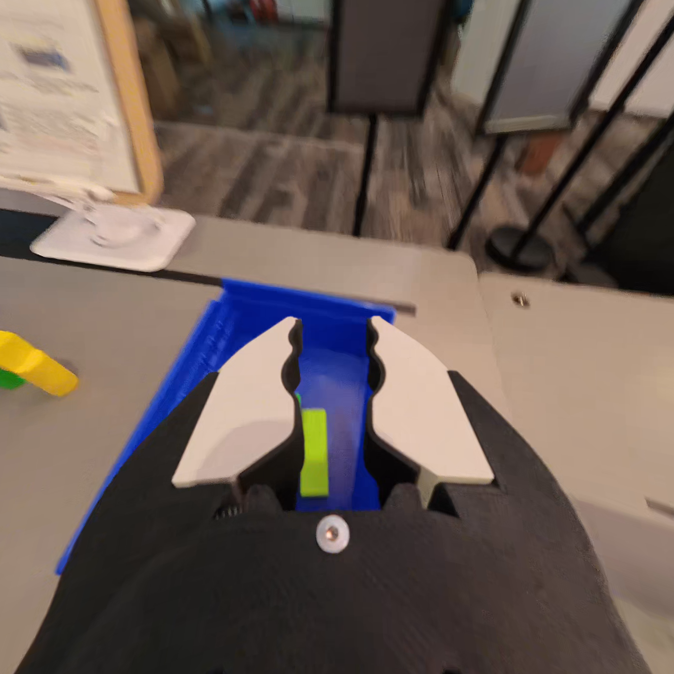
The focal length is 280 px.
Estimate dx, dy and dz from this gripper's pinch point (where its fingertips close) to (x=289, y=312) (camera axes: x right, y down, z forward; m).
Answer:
(-0.060, -0.025, 0.218)

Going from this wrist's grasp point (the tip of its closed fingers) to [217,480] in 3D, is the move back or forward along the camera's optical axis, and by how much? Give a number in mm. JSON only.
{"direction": "back", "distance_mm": 82}

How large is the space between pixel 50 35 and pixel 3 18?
1.76 inches

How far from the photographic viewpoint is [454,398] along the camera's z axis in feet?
0.28

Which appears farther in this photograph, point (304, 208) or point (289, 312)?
point (304, 208)

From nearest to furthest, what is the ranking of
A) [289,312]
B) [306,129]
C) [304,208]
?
[289,312] < [304,208] < [306,129]

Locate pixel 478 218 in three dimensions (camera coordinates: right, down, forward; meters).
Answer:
(0.976, -0.816, 1.949)

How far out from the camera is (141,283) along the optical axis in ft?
1.51

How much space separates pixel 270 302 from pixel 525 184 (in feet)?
9.12

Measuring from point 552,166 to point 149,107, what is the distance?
363.1 cm

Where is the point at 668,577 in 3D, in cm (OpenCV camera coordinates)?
(37.3, 27.0, 31.8)

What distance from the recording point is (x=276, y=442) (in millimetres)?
71

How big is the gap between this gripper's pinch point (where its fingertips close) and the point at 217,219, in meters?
0.54

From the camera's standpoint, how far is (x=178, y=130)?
241.5cm

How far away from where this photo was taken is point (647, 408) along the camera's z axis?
43.7 cm

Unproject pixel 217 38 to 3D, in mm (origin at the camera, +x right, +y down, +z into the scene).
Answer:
(-1806, -4524, 4285)

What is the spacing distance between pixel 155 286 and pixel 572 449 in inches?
26.30

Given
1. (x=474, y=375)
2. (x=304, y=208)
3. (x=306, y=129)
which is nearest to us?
(x=474, y=375)

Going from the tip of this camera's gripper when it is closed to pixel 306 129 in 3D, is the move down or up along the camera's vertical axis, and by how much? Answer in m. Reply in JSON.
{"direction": "up", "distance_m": 1.913}

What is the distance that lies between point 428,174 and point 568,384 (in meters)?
2.31

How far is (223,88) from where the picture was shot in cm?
308.2

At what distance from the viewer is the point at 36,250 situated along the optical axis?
477 mm

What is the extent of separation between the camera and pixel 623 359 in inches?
19.25

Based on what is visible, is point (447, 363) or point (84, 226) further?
point (84, 226)

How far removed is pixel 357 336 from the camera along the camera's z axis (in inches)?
14.92

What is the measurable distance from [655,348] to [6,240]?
1163mm
